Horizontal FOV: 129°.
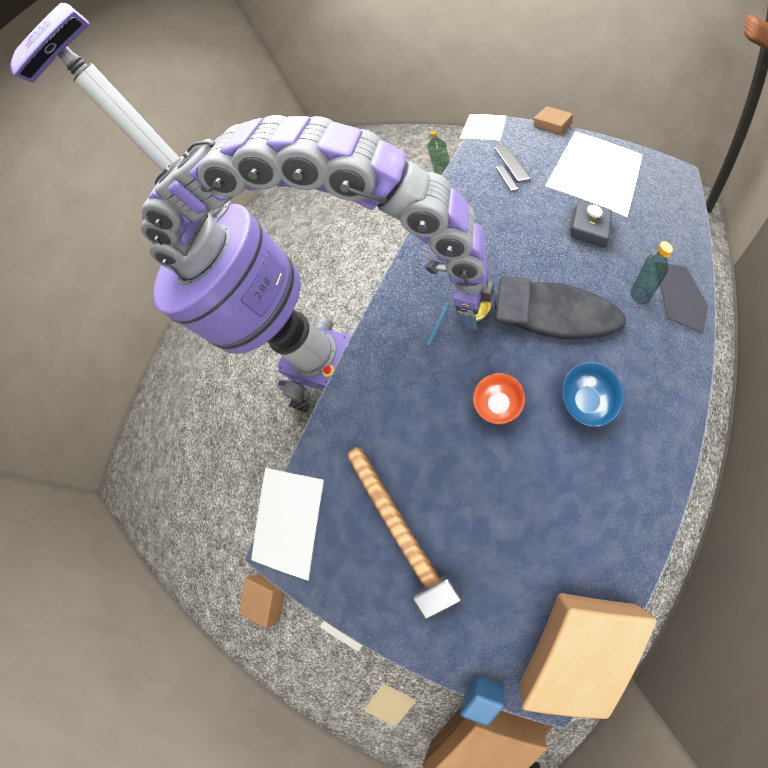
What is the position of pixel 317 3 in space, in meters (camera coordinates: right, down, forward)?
(-0.483, -2.762, 1.325)

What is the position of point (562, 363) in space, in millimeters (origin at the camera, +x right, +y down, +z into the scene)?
(409, -47, 711)

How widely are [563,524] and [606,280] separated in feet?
2.008

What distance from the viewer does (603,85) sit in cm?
123.4

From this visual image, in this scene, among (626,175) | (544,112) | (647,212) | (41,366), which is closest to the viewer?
(647,212)

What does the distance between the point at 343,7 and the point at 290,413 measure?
2.854m

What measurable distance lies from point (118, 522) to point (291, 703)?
184.9 centimetres

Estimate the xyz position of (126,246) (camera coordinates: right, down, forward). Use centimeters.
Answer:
(-182.8, -97.6, 180.8)

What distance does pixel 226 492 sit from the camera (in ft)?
5.623

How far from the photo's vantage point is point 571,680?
1.285 feet

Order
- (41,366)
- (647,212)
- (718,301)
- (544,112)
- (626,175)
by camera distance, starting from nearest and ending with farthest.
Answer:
(647,212) → (626,175) → (544,112) → (718,301) → (41,366)

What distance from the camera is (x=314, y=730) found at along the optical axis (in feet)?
3.515

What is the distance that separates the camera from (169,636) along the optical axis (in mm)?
1257

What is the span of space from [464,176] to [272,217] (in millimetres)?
1916

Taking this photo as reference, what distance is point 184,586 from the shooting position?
160.6cm

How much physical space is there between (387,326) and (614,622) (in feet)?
2.787

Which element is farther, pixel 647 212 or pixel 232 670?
pixel 232 670

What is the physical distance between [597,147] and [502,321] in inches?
35.16

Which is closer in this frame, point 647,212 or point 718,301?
point 647,212

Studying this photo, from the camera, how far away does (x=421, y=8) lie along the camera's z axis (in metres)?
1.231

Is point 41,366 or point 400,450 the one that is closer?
point 400,450

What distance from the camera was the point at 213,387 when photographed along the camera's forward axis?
198.5 cm

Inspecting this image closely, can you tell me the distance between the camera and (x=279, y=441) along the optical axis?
170.9 centimetres
